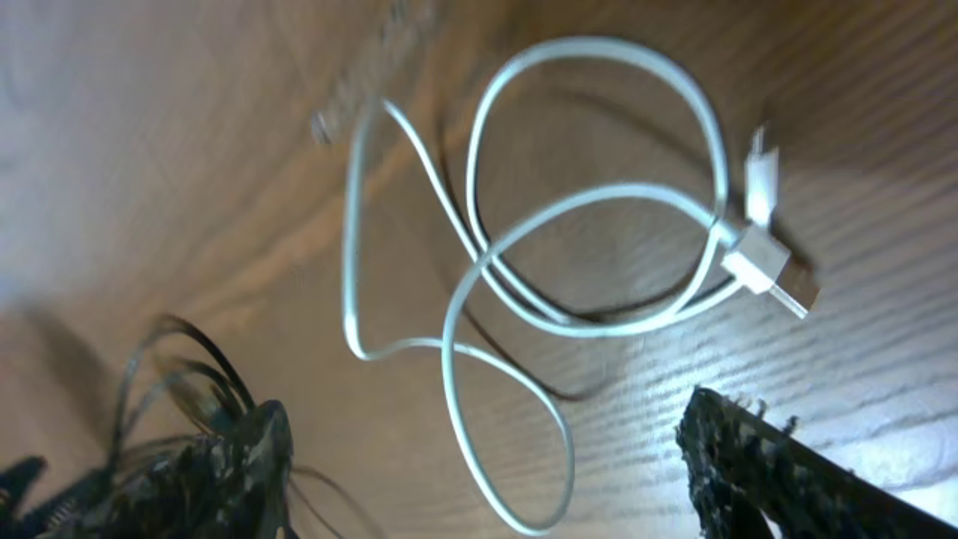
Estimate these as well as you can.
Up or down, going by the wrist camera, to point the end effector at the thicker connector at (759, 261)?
up
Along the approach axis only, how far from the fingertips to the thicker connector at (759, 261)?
5.3 centimeters
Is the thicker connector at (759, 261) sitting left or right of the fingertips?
right
